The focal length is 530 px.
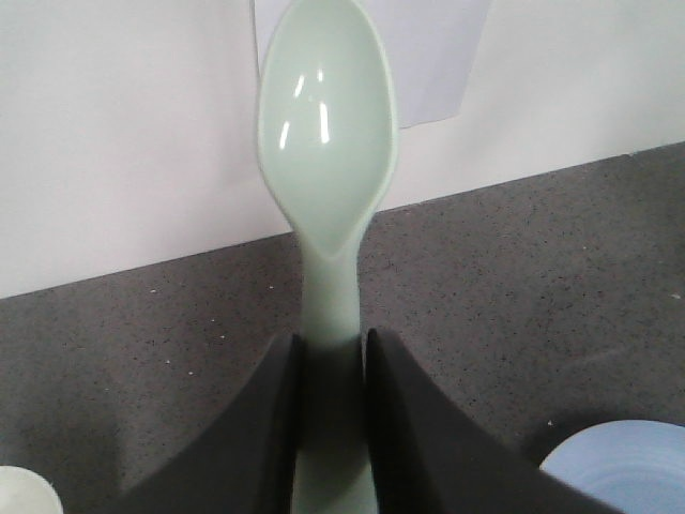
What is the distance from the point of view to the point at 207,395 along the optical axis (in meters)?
0.454

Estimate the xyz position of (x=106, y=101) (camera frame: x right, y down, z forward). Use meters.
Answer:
(-0.175, -0.101, 0.407)

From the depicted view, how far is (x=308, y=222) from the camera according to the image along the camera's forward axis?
12.4cm

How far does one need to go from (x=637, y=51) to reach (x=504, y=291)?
277mm

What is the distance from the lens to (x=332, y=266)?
119mm

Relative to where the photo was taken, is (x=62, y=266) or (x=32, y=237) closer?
(x=32, y=237)

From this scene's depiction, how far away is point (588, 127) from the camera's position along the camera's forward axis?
599 millimetres

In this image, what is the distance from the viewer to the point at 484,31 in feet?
1.522

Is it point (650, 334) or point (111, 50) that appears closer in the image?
point (111, 50)

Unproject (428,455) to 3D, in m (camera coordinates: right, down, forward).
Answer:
(0.013, 0.030, 0.071)

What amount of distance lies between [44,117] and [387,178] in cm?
36.7

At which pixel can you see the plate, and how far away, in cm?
(626, 471), 39.7 cm

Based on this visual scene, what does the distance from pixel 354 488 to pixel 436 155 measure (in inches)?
19.09

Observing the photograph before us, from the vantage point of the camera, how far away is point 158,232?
0.523 m

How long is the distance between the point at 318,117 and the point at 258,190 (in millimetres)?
392

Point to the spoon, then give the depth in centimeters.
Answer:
(326, 140), 13.4 centimeters

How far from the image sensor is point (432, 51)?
455mm

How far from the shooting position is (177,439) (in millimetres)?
430

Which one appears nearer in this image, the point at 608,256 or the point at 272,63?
the point at 272,63
